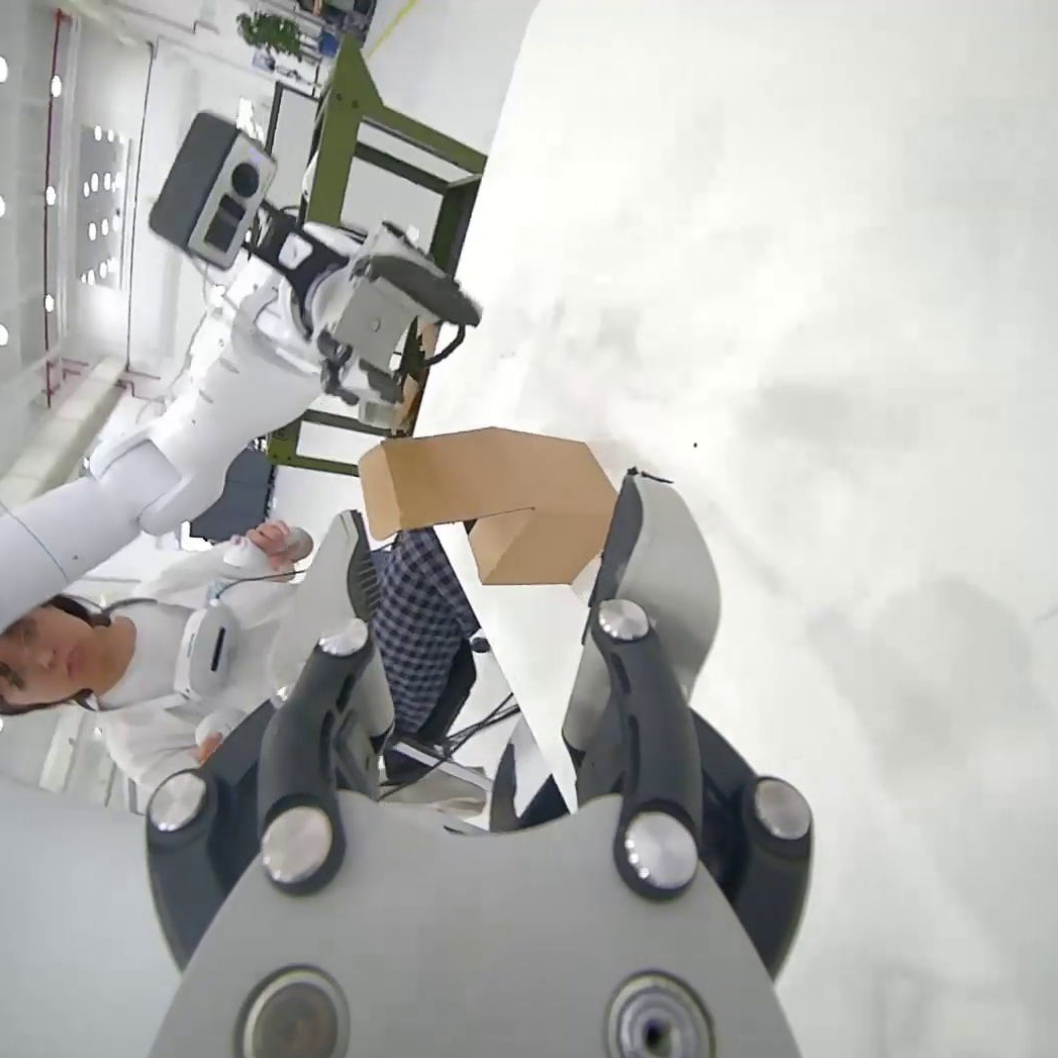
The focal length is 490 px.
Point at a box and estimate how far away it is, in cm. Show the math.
Pixel: (539, 498)
Endpoints: (487, 428), (487, 583)
Size in pixels = 583 - 428 = 155 px
Actual size ≈ 10.7 cm
Distance from the camera = focal length * actual size / size in pixels = 490 * 10.7 / 155 = 33.8 cm
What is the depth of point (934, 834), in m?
0.166
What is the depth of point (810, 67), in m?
0.234
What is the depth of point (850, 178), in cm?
21.6
